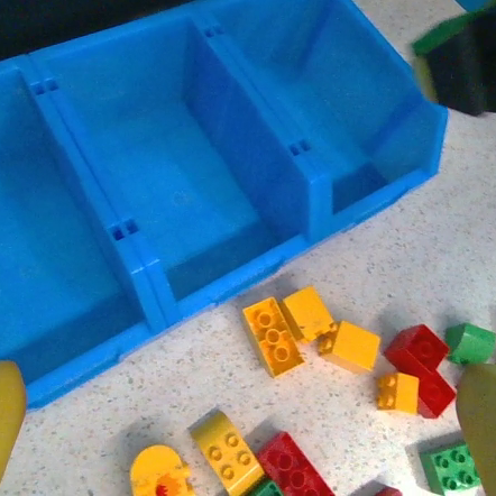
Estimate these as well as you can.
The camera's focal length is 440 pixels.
Prompt: Suppose the red lego at pixel 415,352 and a cup placed at the exact middle of the image trade positions. Which way does the cup travel, left or right?
[A] left
[B] right
Response: [B]

Prompt: If only the left half of the picture were kept, would the red lego at pixel 415,352 be cropped out?
[A] no
[B] yes
Response: [B]

Prompt: Which way does the yellow brick at pixel 350,347 travel if it's shoved outward, away from the photo's middle, left or right?
[A] left
[B] right
Response: [B]

